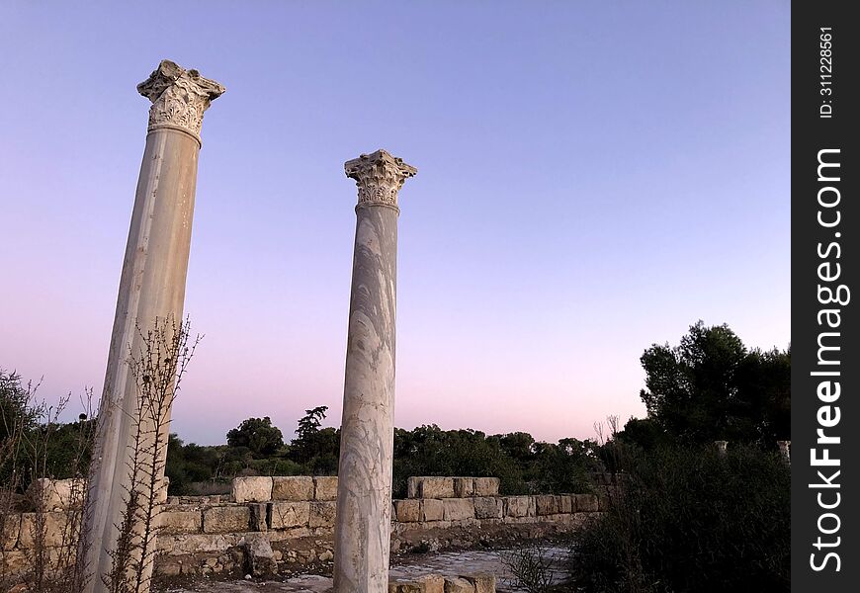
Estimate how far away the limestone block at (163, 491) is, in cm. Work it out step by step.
Endpoints: (164, 476), (162, 503)
Actual size ≈ 24.3 cm
Size in the image = sqrt((164 - 162)^2 + (503 - 476)^2) = 27 px
Focal length ≈ 600 px
Distance = focal length * actual size / size in the image = 600 * 24.3 / 27 = 540.0 cm
